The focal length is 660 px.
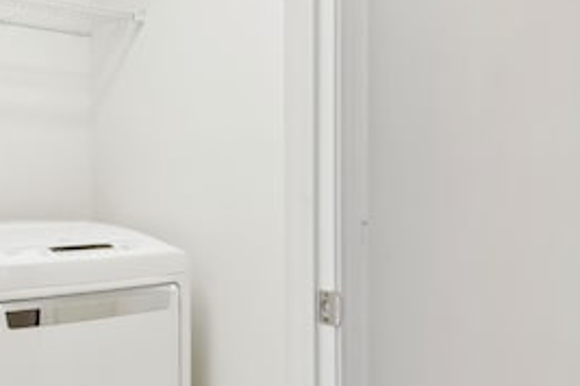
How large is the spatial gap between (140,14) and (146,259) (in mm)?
915

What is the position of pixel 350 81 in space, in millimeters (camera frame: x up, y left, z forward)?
(188, -97, 1105)

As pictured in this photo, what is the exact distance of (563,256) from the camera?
1.64 m

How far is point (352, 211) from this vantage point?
112 cm

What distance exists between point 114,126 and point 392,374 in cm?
158

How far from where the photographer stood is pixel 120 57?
7.76 feet

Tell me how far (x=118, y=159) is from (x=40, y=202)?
1.11 feet

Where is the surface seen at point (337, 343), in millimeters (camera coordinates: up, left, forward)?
(-245, -73, 1115)

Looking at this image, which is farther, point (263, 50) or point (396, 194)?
point (263, 50)

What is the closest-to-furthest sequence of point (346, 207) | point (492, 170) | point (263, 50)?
point (346, 207), point (492, 170), point (263, 50)

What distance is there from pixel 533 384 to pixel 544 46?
755 mm

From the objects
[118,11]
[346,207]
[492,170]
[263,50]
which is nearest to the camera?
[346,207]

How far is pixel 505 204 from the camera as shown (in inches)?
57.5

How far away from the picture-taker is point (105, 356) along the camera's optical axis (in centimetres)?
176

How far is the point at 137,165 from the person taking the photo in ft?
7.58

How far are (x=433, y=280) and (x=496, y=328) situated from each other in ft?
0.82

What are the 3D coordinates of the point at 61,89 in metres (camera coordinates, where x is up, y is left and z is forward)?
(0.40, 0.88, 2.45)

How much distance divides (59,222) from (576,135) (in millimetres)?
1675

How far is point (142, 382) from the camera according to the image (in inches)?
72.3

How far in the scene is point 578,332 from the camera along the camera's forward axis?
170 centimetres

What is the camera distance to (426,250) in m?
1.27

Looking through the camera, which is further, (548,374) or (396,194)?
(548,374)

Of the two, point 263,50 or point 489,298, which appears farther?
point 263,50
